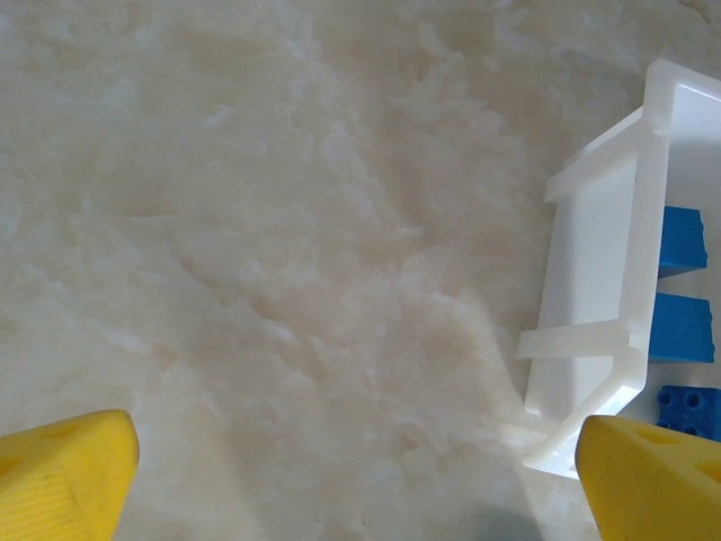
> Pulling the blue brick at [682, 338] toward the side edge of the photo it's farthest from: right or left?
left
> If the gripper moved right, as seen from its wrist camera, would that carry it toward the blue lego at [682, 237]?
yes
